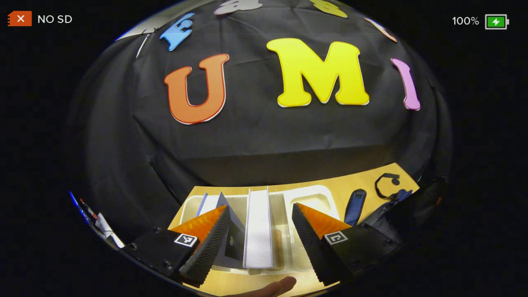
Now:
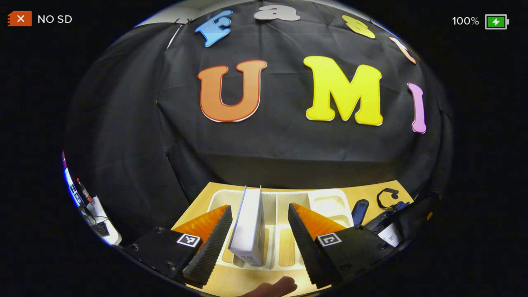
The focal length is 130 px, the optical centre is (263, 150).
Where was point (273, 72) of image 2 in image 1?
[236, 63]
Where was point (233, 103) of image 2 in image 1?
[200, 103]
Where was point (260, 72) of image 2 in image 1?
[223, 65]
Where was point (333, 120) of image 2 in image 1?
[310, 104]
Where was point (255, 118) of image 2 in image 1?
[224, 114]
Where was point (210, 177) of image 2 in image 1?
[196, 182]
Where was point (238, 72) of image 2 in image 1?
[201, 70]
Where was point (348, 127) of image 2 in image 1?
[329, 110]
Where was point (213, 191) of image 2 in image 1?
[198, 196]
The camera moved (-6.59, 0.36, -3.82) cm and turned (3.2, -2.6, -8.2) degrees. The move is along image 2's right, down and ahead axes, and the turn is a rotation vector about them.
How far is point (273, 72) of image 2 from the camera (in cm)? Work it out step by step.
Same point in image 1: (236, 63)
Lens distortion: too large to triangulate
Depth: about 40.5 cm
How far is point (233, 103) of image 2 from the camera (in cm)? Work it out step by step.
Same point in image 1: (200, 103)
Lens distortion: too large to triangulate
Depth: about 46.6 cm
